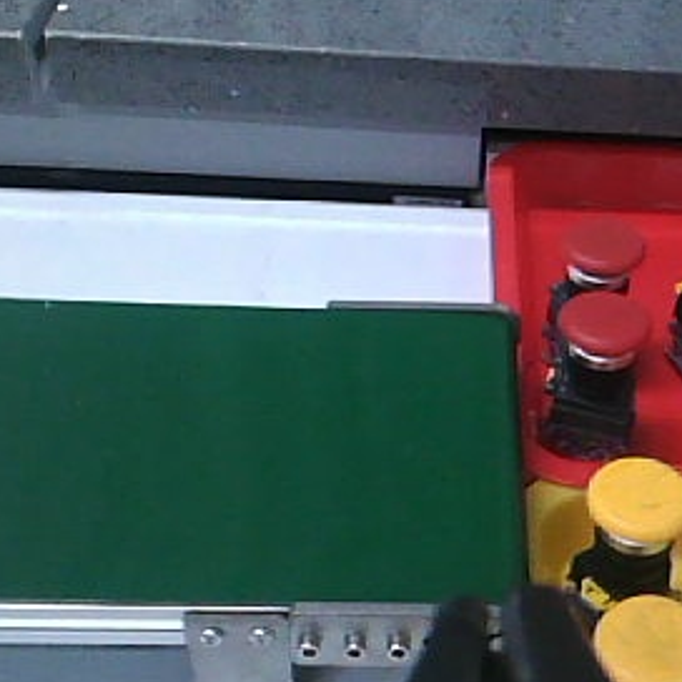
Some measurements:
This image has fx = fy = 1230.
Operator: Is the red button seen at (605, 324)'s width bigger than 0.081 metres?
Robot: no
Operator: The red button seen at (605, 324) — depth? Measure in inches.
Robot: 19.5 inches
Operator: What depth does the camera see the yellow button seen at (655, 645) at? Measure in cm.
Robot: 38.1 centimetres
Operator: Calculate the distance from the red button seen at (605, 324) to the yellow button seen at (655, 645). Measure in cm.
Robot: 15.2 centimetres
